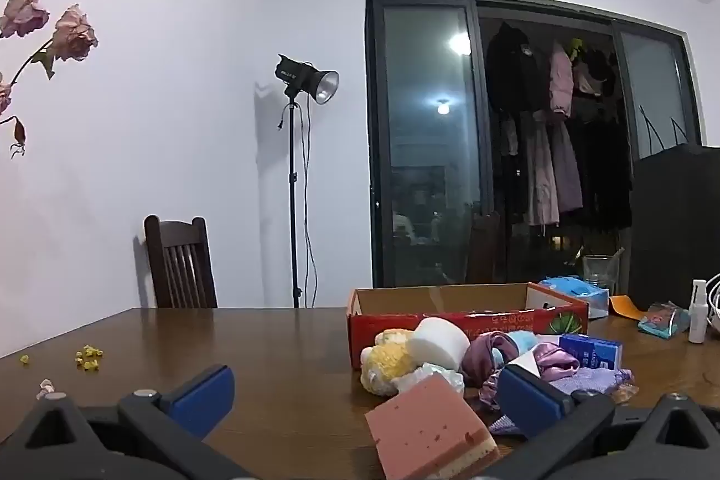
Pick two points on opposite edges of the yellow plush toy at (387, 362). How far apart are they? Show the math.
Physical size ~ 5.5 cm
Edges: (360, 362), (413, 362)
Size in the image = 413 - 360 = 53 px
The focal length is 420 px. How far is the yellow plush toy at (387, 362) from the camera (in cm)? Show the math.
Depth = focal length * physical size / size in the image = 420 * 5.5 / 53 = 43.6 cm
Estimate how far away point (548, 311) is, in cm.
50.3
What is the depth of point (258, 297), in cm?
210.6
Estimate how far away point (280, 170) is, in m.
2.136
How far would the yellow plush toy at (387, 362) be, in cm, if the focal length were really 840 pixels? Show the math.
Depth = focal length * physical size / size in the image = 840 * 5.5 / 53 = 87.2 cm
